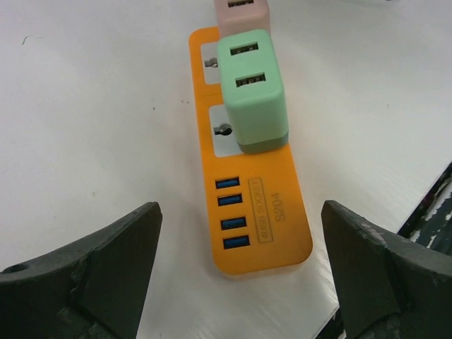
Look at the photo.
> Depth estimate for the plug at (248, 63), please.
Around 12.9 cm.
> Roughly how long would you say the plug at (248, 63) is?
Around 5.6 cm.
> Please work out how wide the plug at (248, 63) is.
Around 2.5 cm.
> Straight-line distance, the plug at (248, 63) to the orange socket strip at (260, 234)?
Around 7.9 cm.
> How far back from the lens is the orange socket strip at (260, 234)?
Around 14.7 cm.
